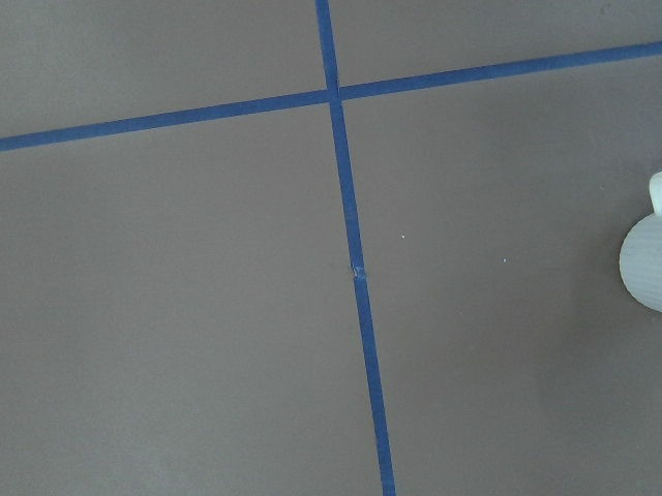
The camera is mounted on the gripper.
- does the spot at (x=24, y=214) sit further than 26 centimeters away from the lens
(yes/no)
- yes
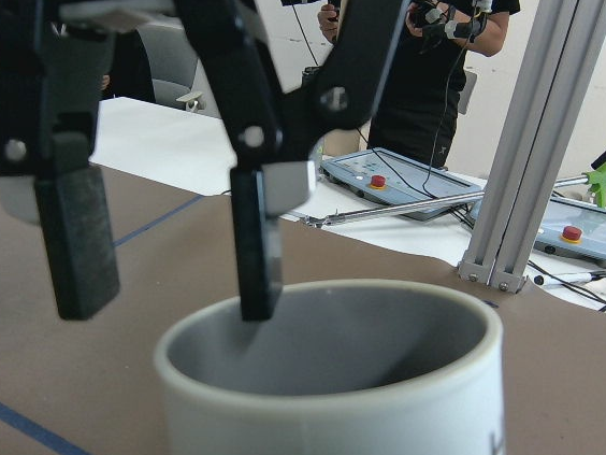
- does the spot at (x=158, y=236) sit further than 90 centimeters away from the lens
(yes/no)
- no
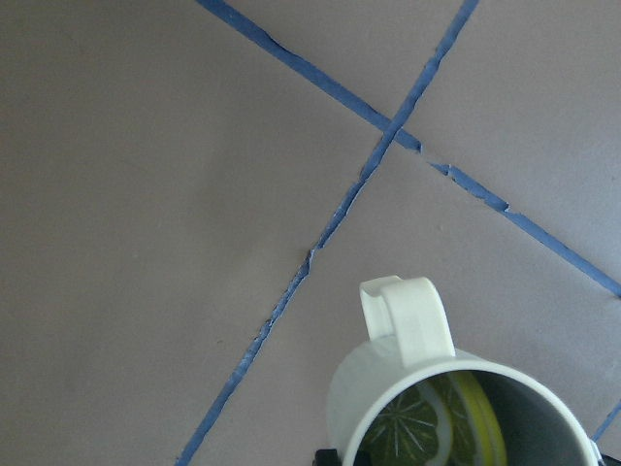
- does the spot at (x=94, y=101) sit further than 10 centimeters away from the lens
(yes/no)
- yes
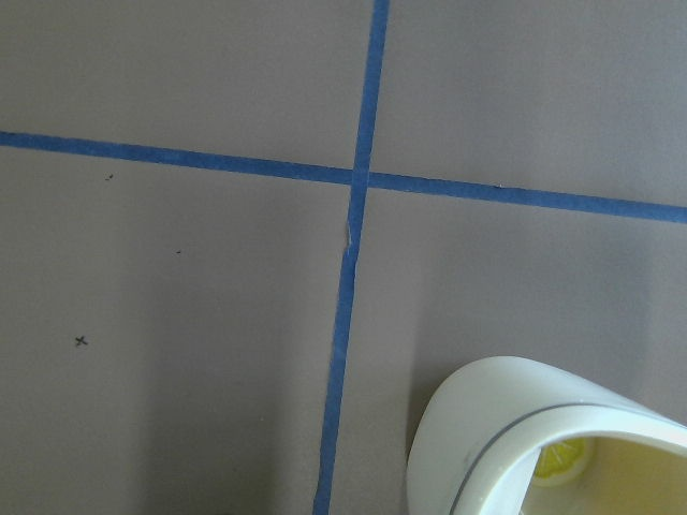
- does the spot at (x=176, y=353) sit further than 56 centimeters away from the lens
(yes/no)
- no
